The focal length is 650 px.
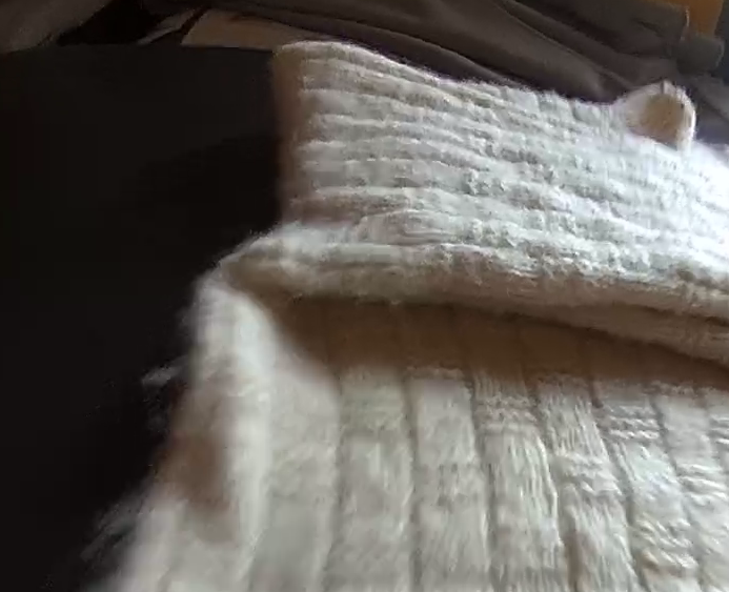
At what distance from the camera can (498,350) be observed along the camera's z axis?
0.175 meters

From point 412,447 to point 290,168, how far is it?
3.93 inches

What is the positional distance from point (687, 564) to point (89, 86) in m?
0.362

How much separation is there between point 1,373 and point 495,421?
138 millimetres

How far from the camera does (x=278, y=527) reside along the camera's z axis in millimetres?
129

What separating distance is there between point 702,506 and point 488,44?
602 millimetres

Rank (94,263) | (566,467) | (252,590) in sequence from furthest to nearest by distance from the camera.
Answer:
(94,263), (566,467), (252,590)

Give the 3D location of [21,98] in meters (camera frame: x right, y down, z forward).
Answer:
(-0.194, -0.122, 0.323)

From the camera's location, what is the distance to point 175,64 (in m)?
0.367

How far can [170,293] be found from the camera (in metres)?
0.199

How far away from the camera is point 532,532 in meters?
0.132

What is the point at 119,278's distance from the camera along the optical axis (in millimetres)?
203

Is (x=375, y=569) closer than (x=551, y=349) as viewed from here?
Yes

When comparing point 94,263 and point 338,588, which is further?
point 94,263

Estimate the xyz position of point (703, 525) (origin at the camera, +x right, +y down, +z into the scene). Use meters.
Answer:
(0.085, 0.054, 0.138)

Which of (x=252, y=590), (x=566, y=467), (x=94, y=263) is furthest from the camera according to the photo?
(x=94, y=263)

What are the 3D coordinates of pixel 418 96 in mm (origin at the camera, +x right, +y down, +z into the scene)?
(18, -73, 227)

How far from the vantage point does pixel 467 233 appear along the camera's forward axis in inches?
7.10

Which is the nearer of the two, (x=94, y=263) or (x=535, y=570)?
(x=535, y=570)

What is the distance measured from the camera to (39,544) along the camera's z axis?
127 mm

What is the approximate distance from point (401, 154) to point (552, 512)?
0.391ft

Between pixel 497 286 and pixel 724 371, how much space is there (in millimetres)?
78

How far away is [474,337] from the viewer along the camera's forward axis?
0.178 metres
